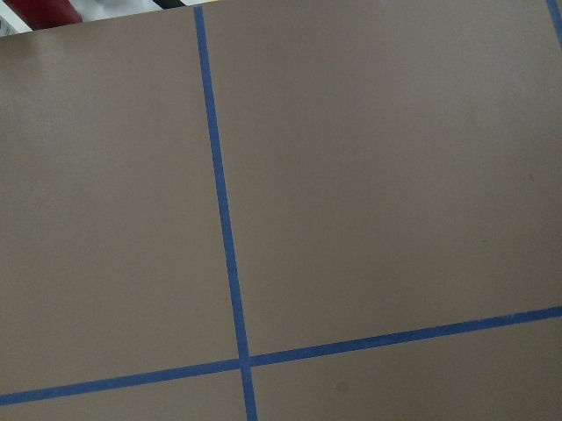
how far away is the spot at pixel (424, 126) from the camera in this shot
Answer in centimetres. 44.0 cm
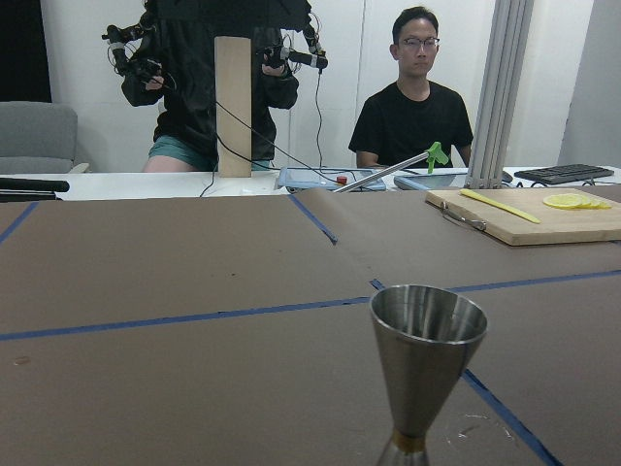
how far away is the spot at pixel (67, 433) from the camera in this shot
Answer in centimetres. 26.8 cm
